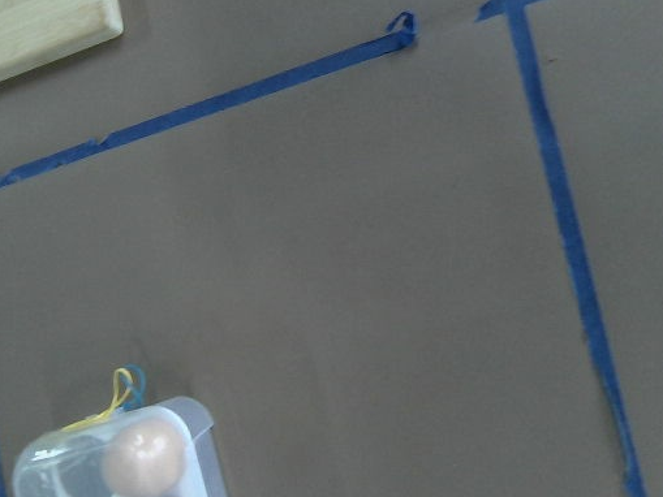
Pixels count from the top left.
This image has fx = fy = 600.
Q1. Point x=249, y=180 — depth? Reply in plain English.
A1. Point x=249, y=180 is at a depth of 36.7 centimeters.

Q2. What's the range from the camera to point x=473, y=197? Reply in plain English.
A2. The range from the camera to point x=473, y=197 is 33.1 centimeters.

Q3. How far is point x=631, y=197 to point x=473, y=197? Reply in plain English.
A3. Point x=631, y=197 and point x=473, y=197 sit about 7.9 centimeters from each other.

Q4. Which is the closer of the two, point x=248, y=227 or point x=631, y=197? Reply in plain English.
A4. Point x=248, y=227 and point x=631, y=197 differ in depth, and the closer of them is point x=631, y=197.

Q5. Which is the more faraway one, point x=8, y=76 or point x=387, y=276? Reply in plain English.
A5. Seen from the camera, of point x=8, y=76 and point x=387, y=276 the further one is point x=8, y=76.

Q6. What depth would a depth sensor at the camera report for point x=229, y=20? Reply in plain English.
A6. Looking through the camera, point x=229, y=20 is about 37.0 centimeters away.

Q7. Point x=8, y=76 is how far from point x=387, y=276? Reply in plain English.
A7. Measured in 3D, the distance from point x=387, y=276 to point x=8, y=76 is 29.1 centimeters.

Q8. Kindly provide the distance between point x=248, y=227 and point x=249, y=180. Reply in plain English.
A8. The segment joining point x=248, y=227 and point x=249, y=180 has a length of 2.9 centimeters.

